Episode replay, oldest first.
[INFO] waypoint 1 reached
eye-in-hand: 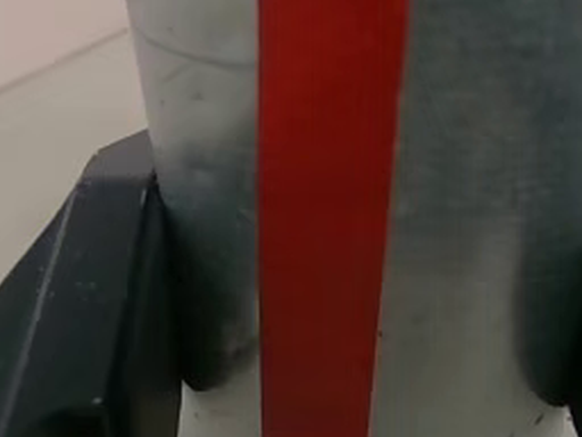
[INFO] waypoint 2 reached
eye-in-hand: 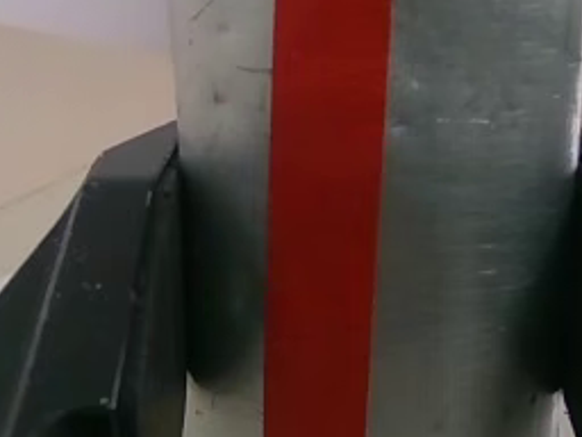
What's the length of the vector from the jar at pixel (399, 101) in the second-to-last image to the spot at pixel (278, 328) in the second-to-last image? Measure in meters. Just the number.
0.023
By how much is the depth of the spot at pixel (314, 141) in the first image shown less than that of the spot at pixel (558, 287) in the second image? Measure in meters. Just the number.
0.024
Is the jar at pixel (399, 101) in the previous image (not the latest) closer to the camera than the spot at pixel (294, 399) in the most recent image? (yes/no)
yes
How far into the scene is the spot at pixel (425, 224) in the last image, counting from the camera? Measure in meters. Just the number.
0.075
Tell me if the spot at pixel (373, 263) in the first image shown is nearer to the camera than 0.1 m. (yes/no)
yes
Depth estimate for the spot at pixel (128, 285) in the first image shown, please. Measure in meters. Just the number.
0.067
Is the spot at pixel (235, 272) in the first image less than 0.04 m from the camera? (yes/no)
no
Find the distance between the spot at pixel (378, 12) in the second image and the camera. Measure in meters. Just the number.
0.067
